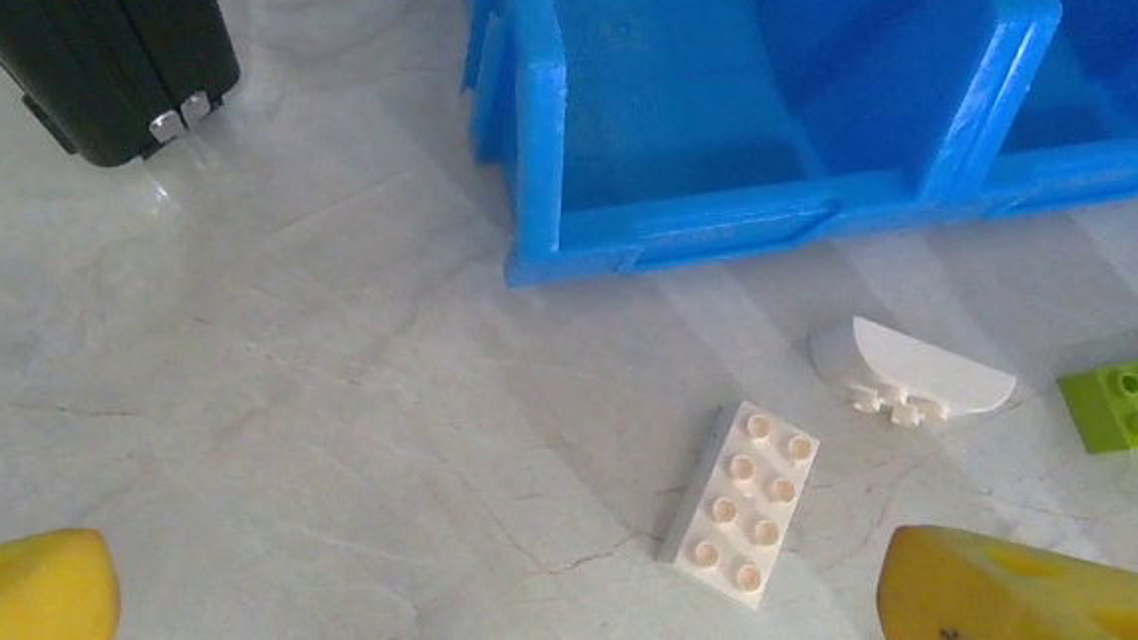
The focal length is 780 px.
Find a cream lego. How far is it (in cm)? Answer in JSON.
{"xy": [741, 505], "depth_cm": 26.6}
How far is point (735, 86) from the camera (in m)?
0.334
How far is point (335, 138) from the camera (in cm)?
31.0
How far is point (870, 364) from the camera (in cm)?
27.5
